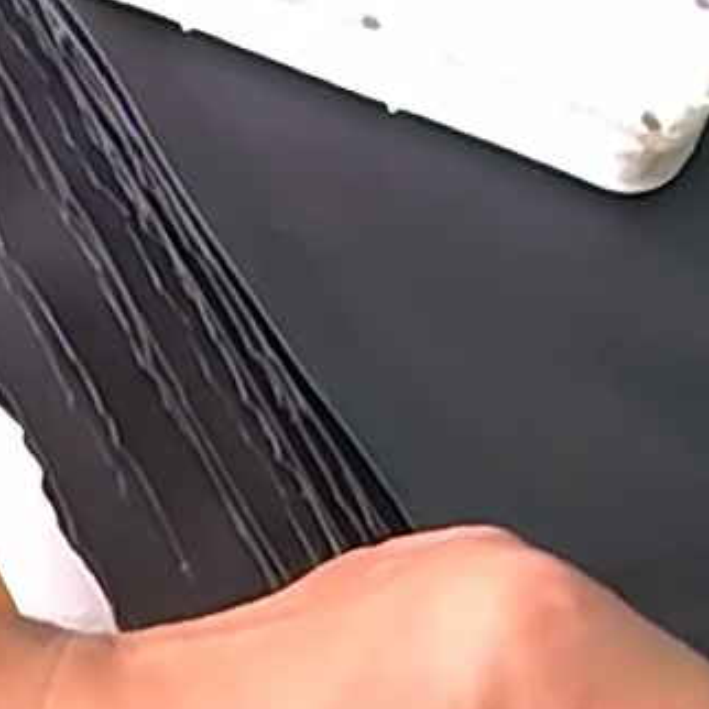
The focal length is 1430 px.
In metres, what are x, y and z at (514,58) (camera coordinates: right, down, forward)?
(0.034, -0.064, 0.306)

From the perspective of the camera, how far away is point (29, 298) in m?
0.337

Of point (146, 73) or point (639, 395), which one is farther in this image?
point (146, 73)

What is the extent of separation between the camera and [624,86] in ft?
0.997

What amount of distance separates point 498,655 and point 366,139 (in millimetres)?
156

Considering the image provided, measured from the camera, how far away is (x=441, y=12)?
31.1 cm

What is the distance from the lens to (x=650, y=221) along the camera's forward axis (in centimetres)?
31.4

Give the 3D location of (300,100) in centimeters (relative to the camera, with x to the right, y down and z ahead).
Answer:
(-1.3, -5.9, 32.8)

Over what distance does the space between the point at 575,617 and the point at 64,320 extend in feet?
0.561

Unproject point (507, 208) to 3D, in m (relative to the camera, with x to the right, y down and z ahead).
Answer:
(0.034, -0.032, 0.313)

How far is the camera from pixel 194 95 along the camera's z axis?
1.087 ft

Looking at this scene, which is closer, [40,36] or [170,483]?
[170,483]

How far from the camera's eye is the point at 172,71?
33.4 cm

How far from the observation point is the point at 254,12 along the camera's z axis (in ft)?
1.047

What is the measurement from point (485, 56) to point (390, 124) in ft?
0.096

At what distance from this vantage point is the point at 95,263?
1.099 feet

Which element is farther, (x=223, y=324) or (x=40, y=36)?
(x=40, y=36)

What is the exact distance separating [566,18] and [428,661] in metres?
0.166

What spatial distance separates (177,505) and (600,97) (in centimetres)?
12.6

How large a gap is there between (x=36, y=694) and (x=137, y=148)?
0.526ft

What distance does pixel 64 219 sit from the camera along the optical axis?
1.114 feet
